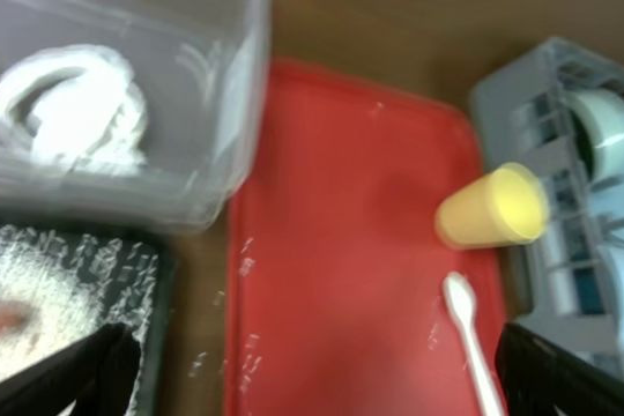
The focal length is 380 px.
Q: With the yellow cup at (492, 215) as the reference, is the red tray at (346, 347) to its left or right in the image? Return JSON.
A: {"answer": "left"}
Q: Relative to the photo, should the red tray at (346, 347) be pushed down or up so it arrives at the yellow cup at (492, 215)? Return JSON.
A: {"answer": "up"}
Q: If we want the gripper farther from the white spoon at (457, 288), do we nudge it right or left? Return JSON.
A: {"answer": "left"}
Q: In this photo, would you say the yellow cup at (492, 215) is down or up from the white spoon at (457, 288)? Return JSON.
A: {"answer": "up"}
Q: Does 10 centimetres of forward motion overshoot the yellow cup at (492, 215), in terms of where the gripper's fingertips end up? Return JSON.
A: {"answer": false}
